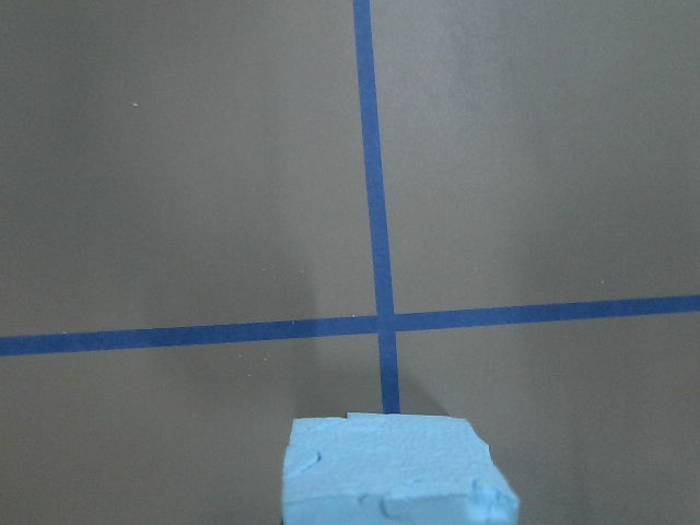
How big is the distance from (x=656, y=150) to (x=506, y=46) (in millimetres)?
113

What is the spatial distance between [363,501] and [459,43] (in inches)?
10.23

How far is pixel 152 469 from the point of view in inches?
10.53

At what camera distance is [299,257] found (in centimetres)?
28.4

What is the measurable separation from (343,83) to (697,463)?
306 millimetres

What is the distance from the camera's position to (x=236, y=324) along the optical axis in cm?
27.8

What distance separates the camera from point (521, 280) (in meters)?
0.296

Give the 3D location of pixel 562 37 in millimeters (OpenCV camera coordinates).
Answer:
(131, -139, 311)

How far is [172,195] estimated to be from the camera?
0.279 m

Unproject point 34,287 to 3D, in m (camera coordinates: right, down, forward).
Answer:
(-0.167, 0.012, 0.268)

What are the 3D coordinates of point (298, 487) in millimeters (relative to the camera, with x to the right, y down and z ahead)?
(-17, 73, 166)

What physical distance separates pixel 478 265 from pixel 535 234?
0.040 metres

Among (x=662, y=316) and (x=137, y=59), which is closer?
(x=137, y=59)

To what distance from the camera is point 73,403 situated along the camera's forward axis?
26.6 centimetres

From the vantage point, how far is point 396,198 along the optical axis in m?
0.292

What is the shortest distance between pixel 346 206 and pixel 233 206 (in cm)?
6.3

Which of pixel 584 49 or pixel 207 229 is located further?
pixel 584 49

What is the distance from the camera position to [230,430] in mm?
273

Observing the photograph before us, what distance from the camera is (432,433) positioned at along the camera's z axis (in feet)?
0.723

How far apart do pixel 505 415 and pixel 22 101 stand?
320mm

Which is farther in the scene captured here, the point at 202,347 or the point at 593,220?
the point at 593,220
